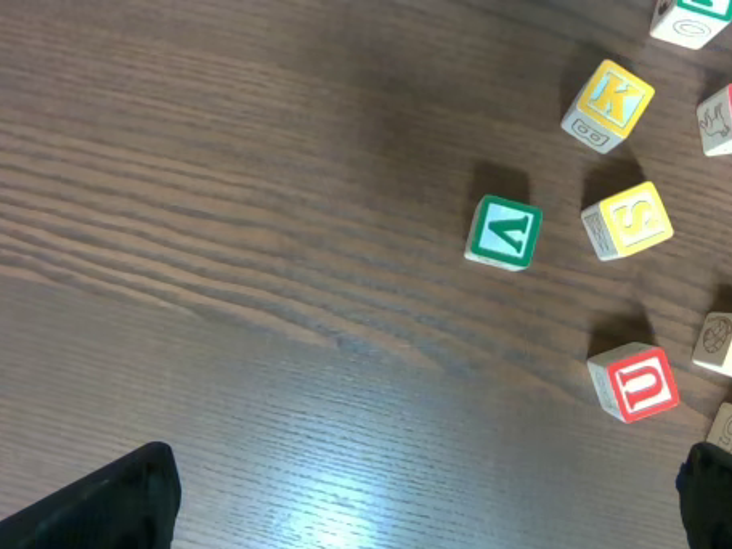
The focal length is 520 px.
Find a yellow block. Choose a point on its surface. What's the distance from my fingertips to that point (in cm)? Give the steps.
Where the fingertips would meet: at (419, 475), depth ≈ 9.5 cm
Yellow block: at (615, 98), depth ≈ 26.0 cm
Ahead = object depth − fingertip depth = 26.0 − 9.5 = 16.5 cm
Right of the fingertips ≈ 9.7 cm
Down from the fingertips ≈ -13.0 cm
Distance = √(ahead² + right² + down²) = √(16.5² + 9.7² + (-13.0)²) = 23.1 cm
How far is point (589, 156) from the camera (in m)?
0.290
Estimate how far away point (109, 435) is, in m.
0.281
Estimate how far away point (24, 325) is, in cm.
28.2
